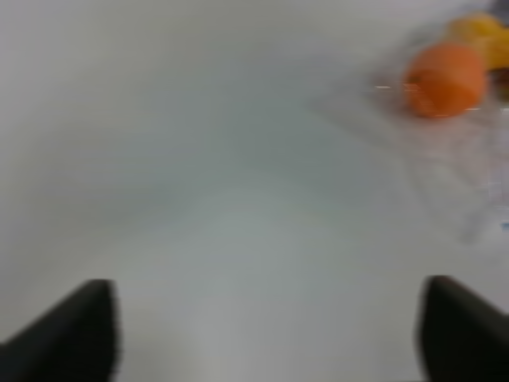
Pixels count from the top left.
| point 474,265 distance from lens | 0.342 m |
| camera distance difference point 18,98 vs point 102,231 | 0.054 m |
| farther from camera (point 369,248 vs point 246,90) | Point 246,90 |
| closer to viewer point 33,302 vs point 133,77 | Point 33,302 |
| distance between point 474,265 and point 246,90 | 0.269 m |
